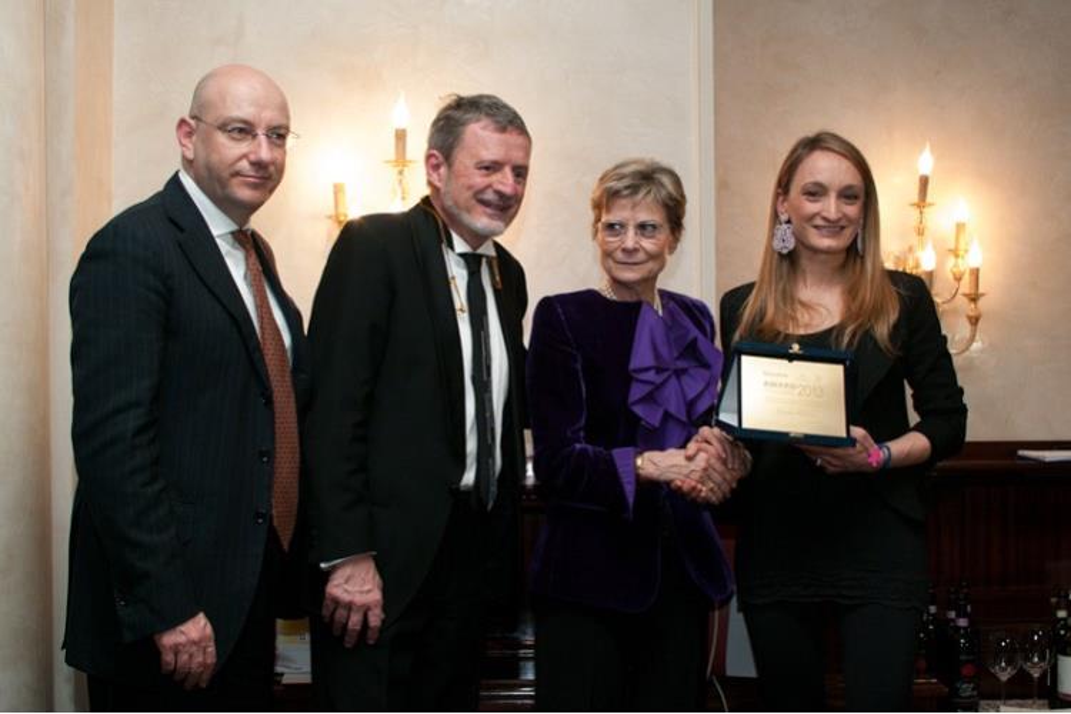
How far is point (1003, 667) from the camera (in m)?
3.959
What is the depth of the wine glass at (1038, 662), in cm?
397.3
